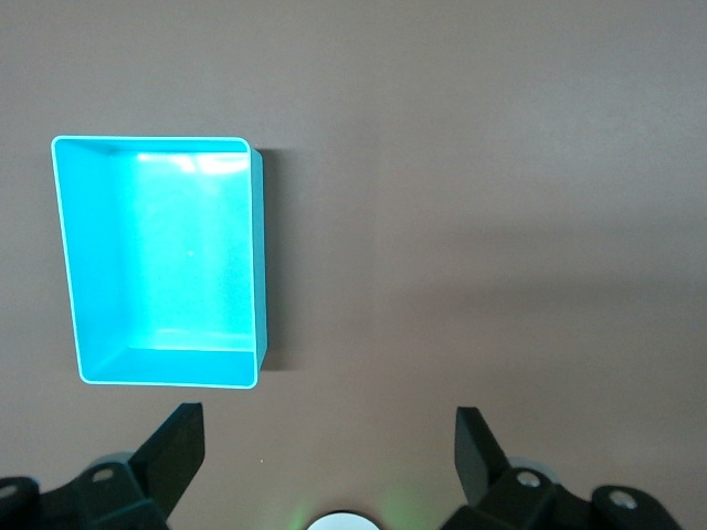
Q: What depth would a depth sensor at the camera report for the spot at (299,387), in centimetres? Reply in plain English.
A: I'd estimate 67.3 cm.
Q: Camera distance of the spot at (57,213), in centimetres? Reply in plain English.
A: Looks like 62.5 cm.
Q: How far do you reckon the spot at (299,387) is from the spot at (57,213), in centimetres? Reply in plain English.
A: The distance is about 44.4 cm.
Q: Tell me the distance from the camera to the spot at (485,236). (Unit: centimetres) Reply in plain English.
A: I'd estimate 62.3 cm.
Q: How far does the camera sit from the spot at (97,301), in centimetres? Reply in plain English.
A: Roughly 59.0 cm.
